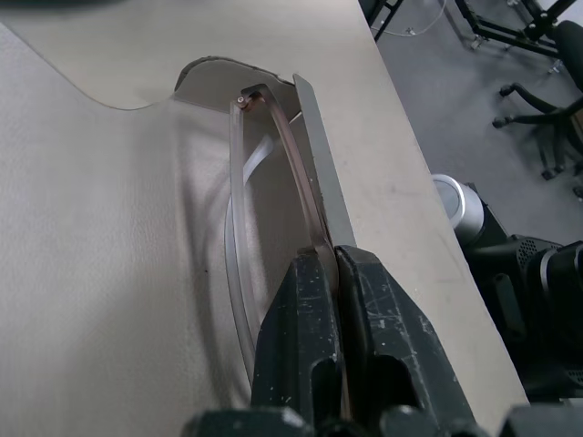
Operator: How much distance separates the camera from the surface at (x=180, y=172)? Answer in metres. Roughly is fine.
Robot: about 0.12 metres
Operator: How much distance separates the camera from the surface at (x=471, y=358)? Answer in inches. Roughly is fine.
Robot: about 6 inches
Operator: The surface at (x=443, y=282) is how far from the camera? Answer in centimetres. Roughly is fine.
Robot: about 16 centimetres
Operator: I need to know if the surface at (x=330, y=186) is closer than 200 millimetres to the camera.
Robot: yep
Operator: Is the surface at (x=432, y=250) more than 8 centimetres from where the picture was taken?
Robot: yep
